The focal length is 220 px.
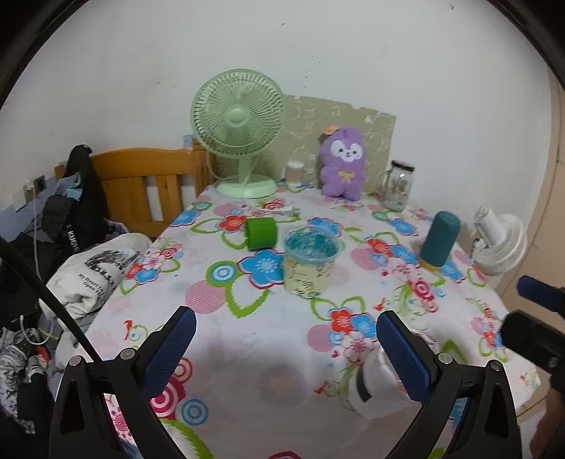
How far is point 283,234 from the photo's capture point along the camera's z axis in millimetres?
408

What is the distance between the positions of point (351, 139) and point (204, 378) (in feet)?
2.114

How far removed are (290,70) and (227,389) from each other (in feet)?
2.395

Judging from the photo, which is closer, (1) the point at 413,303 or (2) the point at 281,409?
(2) the point at 281,409

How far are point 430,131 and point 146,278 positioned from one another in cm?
87.8

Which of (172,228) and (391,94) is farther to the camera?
(391,94)

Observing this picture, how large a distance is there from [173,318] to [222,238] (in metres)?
0.301

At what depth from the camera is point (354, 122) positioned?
22.30 inches

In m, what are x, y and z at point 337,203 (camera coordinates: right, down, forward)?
(0.140, -0.114, 0.562)

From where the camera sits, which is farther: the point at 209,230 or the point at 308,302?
the point at 209,230

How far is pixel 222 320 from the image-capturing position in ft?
0.785

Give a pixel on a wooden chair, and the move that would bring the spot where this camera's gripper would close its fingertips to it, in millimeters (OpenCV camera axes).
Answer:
(141, 184), offset (-538, -269, 535)

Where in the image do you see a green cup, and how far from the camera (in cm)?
[261, 233], 34.0 cm

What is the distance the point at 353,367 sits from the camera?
0.197 m

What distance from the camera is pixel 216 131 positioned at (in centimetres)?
41.1

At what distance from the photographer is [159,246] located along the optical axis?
0.344m

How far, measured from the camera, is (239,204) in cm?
50.5

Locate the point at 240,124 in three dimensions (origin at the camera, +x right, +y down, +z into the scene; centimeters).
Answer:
(-9.4, -25.9, 40.4)

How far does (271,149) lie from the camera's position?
63.1 centimetres
